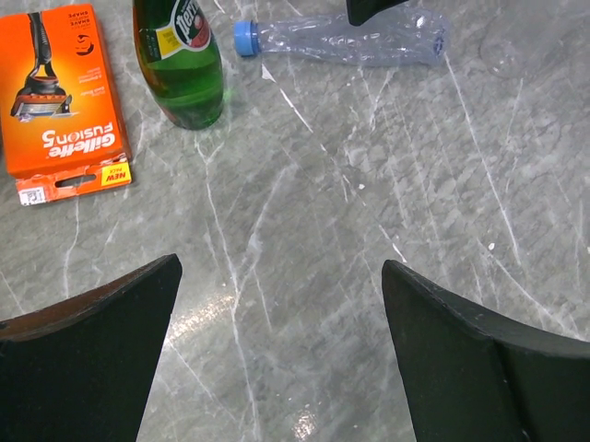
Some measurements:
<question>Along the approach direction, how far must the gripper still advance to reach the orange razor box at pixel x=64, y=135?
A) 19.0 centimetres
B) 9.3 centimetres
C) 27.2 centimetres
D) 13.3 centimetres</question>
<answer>A</answer>
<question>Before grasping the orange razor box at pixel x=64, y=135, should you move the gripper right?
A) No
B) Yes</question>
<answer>A</answer>
